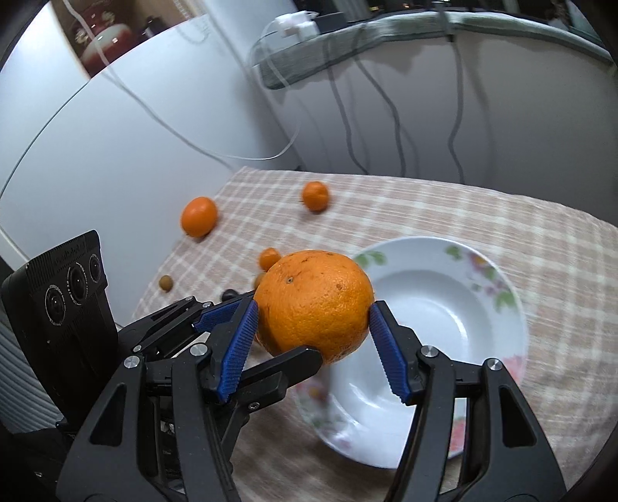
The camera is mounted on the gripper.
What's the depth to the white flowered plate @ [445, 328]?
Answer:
The range from the camera to the white flowered plate @ [445, 328] is 156mm.
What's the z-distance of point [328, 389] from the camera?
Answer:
As far as I can tell, point [328, 389] is 154mm from the camera.
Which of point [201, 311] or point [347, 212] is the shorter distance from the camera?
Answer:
Of point [201, 311] and point [347, 212], the one in front from the camera's view is point [201, 311].
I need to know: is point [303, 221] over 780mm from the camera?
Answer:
Nope.
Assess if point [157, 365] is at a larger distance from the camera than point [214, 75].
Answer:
Nope.
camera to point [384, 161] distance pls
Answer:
From the lens, point [384, 161] is about 499mm away.
